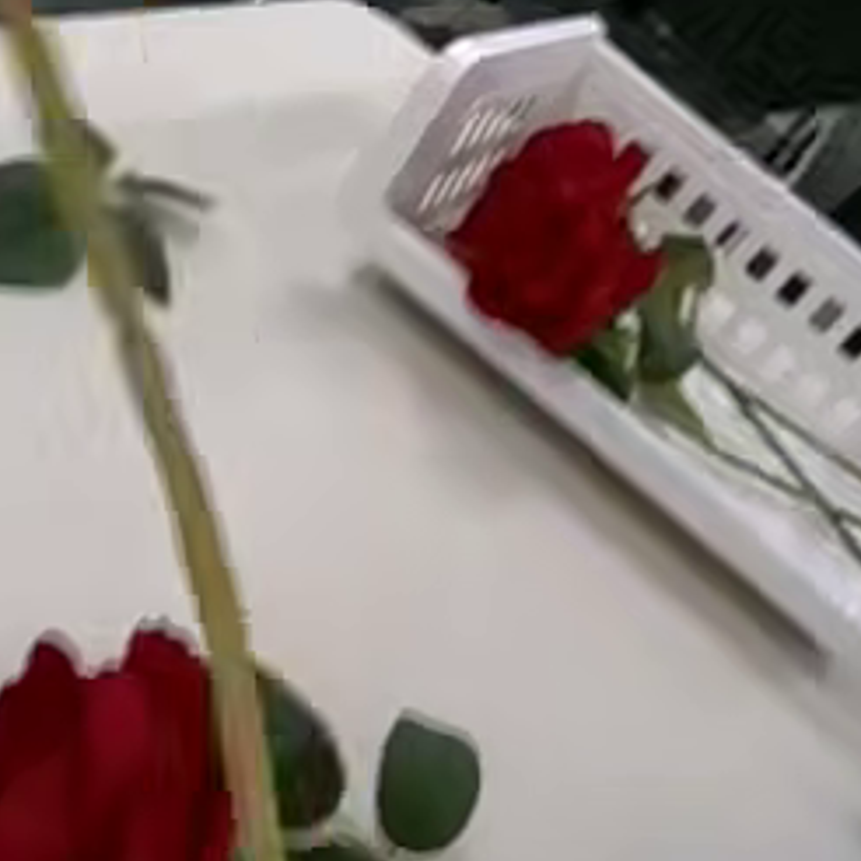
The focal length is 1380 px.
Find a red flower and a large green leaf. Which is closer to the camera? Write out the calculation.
Red flower: pixel (110, 831), depth ≈ 30.9 cm
Large green leaf: pixel (425, 785), depth ≈ 39.5 cm
Depths: 30.9 < 39.5
Answer: red flower
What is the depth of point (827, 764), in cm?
60.4
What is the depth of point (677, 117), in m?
0.85
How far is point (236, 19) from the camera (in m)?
0.88
